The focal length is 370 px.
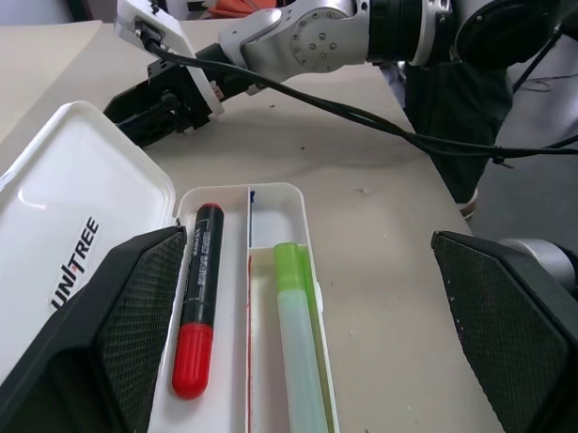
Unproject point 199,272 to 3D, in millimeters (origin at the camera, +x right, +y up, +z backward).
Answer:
(-50, -31, -205)

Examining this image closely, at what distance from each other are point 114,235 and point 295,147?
0.170 m

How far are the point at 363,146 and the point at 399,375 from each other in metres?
0.195

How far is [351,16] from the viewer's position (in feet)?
0.897

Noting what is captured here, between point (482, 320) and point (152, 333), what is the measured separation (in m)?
0.070

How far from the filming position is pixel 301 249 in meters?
0.211

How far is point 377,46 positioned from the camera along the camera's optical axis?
0.942ft

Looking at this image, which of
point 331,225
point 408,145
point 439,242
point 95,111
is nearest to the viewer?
point 439,242

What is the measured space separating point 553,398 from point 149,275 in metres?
0.077

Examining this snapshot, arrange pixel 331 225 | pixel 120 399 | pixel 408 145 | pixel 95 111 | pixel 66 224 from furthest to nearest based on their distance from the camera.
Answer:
pixel 408 145 > pixel 331 225 > pixel 95 111 > pixel 66 224 > pixel 120 399

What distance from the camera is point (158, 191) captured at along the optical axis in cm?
24.4

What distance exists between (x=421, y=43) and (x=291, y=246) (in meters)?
0.192

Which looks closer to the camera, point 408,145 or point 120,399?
point 120,399

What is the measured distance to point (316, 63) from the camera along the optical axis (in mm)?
303

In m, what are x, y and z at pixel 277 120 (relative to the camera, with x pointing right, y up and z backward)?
(-0.011, 0.090, -0.346)

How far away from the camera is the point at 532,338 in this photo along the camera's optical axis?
0.210ft

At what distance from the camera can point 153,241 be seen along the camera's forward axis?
0.084 m

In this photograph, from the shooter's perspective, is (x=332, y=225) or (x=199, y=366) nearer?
(x=199, y=366)

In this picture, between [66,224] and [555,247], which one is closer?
[66,224]

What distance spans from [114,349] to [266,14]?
29.9 centimetres

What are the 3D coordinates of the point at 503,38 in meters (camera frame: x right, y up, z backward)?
(0.148, 0.124, -0.254)

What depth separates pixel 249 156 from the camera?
1.010ft

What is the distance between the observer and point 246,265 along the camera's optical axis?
0.214m
